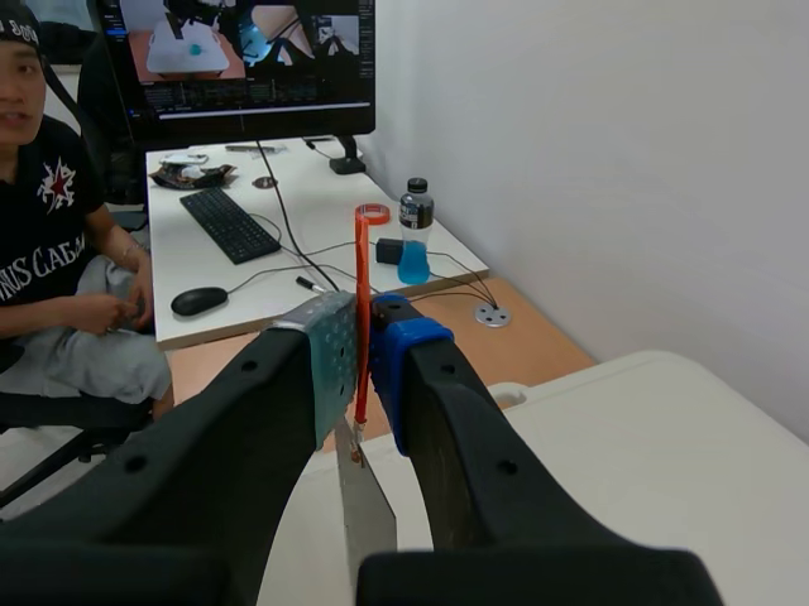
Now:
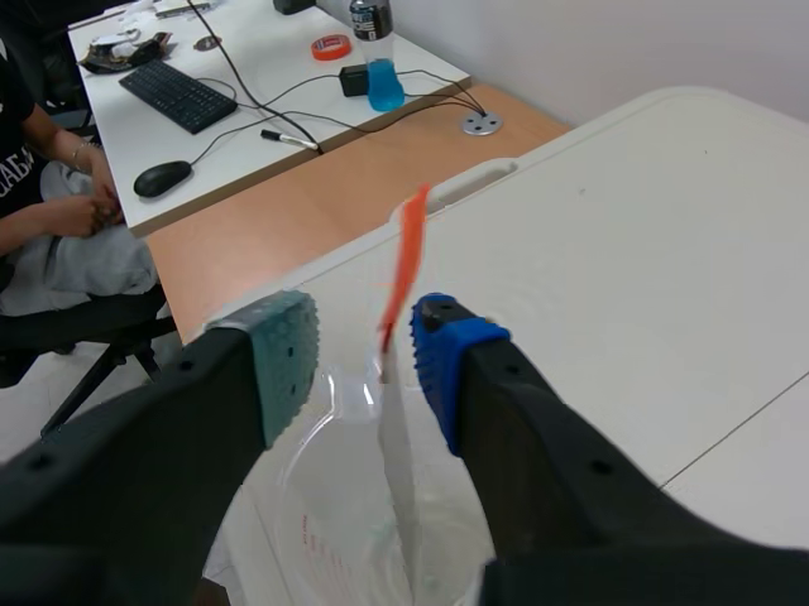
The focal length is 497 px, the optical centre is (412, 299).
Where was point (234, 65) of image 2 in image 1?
[285, 208]
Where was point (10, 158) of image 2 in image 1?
[62, 245]
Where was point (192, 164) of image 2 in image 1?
[229, 293]
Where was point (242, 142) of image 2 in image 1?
[277, 282]
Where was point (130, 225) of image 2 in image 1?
[160, 338]
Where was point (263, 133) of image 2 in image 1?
[299, 279]
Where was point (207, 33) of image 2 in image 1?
[267, 173]
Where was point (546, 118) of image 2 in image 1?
[549, 323]
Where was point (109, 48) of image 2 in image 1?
[179, 168]
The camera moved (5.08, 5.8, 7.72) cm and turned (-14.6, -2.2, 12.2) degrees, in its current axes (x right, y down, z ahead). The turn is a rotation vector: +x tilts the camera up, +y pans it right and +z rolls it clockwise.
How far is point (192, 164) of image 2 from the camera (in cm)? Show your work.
In image 1: (229, 293)
Lens distortion: small
Corrected for the turn = (229, 293) rotated by (14.6, 2.2, -12.2) degrees = (235, 203)
Disparity in x = 235 - 192 = 43 px
Pixels from centre = 235 - 412 = -177 px
Depth = (focal length * move right - pixels from centre * move ahead) / disparity = (497 * 5.08 - (-177) * 7.72) / 43 = (2524.76 - (-1366.44)) / 43 = 3891.2 / 43 = 90.5 cm
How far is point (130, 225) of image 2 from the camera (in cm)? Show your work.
In image 1: (160, 338)
Lens distortion: small
Corrected for the turn = (160, 338) rotated by (14.6, 2.2, -12.2) degrees = (184, 262)
Disparity in x = 184 - 130 = 54 px
Pixels from centre = 184 - 412 = -228 px
Depth = (focal length * move right - pixels from centre * move ahead) / disparity = (497 * 5.08 - (-228) * 7.72) / 54 = (2524.76 - (-1760.16)) / 54 = 4284.92 / 54 = 79.4 cm
